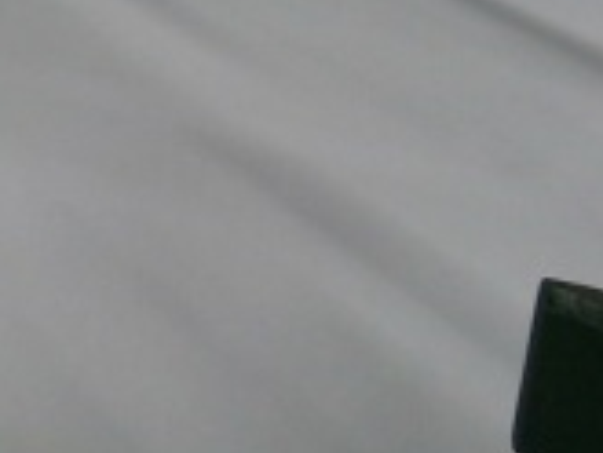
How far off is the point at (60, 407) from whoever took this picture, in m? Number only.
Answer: 0.171
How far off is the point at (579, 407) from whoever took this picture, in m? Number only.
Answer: 0.095
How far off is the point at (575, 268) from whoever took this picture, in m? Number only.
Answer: 0.216
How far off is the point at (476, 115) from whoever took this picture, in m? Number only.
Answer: 0.251
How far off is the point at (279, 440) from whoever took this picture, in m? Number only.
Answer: 0.174
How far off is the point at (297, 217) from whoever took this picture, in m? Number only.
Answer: 0.216
